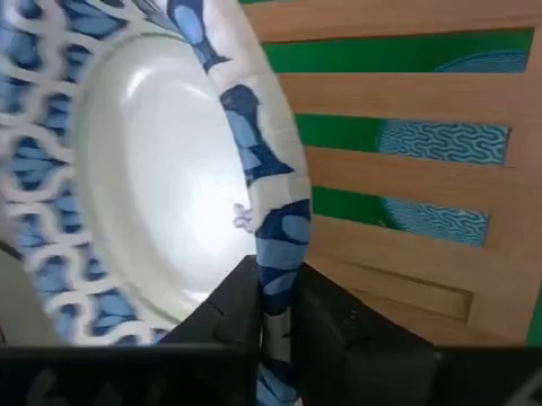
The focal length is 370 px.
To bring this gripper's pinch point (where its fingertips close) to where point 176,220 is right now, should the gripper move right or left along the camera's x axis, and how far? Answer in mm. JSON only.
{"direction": "left", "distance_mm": 42}

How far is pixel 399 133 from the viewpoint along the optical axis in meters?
0.252

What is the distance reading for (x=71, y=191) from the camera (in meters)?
0.170

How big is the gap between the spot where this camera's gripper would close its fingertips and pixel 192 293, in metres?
0.065

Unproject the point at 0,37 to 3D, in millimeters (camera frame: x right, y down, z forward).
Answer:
(-111, -68, 140)

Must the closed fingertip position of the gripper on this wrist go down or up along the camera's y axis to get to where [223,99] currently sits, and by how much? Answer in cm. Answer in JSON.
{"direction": "up", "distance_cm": 4.3}

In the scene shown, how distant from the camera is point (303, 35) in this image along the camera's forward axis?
0.469 feet

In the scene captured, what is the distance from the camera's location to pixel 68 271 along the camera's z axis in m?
0.161

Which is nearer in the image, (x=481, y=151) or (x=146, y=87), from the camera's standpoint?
(x=146, y=87)

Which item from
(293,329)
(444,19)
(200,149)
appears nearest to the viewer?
(293,329)

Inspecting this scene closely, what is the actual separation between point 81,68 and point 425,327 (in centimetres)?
17.7

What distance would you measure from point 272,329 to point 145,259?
4.10 inches

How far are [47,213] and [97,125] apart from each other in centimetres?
4.8

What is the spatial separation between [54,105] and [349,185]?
0.136 meters

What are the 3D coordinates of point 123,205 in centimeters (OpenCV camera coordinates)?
(-7.2, 0.1, 17.2)

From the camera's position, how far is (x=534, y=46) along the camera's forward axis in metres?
0.111

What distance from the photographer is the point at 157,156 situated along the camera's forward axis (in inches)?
6.22

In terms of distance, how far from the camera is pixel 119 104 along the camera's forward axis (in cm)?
16.2

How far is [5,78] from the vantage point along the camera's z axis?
146 mm

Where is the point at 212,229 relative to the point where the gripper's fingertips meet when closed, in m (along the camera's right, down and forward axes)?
(-0.024, -0.009, 0.040)

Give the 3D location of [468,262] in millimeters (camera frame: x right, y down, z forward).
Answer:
(66, 20, 128)

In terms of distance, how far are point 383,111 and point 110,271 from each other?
0.139 m

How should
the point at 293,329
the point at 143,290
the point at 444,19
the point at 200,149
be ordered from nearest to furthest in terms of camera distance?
the point at 293,329
the point at 444,19
the point at 200,149
the point at 143,290

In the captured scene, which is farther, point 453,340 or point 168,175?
point 168,175

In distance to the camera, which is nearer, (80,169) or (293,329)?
(293,329)

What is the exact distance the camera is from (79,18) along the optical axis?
14.5cm

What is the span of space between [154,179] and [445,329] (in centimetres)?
13.0
